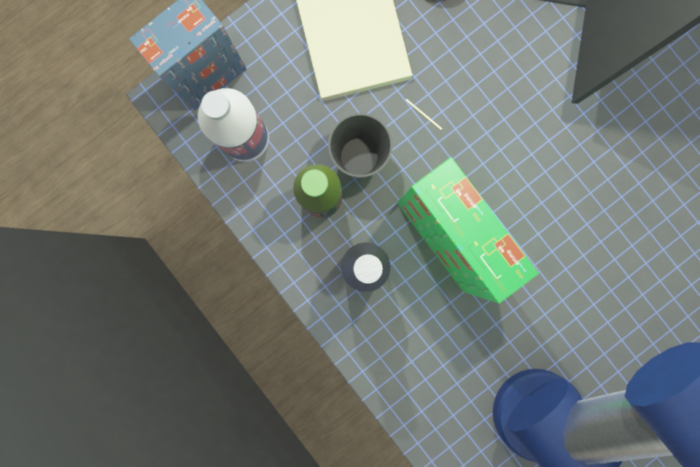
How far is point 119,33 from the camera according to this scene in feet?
5.82

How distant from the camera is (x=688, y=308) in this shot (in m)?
0.88

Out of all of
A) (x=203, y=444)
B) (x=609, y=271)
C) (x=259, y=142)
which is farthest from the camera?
(x=203, y=444)

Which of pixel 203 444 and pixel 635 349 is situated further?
pixel 203 444

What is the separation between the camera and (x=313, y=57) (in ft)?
2.86

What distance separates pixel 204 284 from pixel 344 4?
1.07 m

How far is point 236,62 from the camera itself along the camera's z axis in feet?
2.77

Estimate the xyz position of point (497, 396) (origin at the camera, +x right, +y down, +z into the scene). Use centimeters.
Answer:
(20.7, 22.9, 86.5)

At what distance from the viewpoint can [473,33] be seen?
89.5 cm

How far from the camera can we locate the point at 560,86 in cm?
89.3

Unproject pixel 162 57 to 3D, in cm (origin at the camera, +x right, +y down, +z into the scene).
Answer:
(-22.0, -20.6, 72.1)

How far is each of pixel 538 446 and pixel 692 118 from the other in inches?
20.68

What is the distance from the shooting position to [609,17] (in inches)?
27.79

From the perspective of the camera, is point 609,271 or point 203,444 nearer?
point 609,271

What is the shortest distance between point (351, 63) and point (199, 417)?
75.5 cm

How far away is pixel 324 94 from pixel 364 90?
0.06 metres

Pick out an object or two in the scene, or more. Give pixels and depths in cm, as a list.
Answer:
- bottle (232, 124): 72.4 cm

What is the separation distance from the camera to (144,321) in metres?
1.31
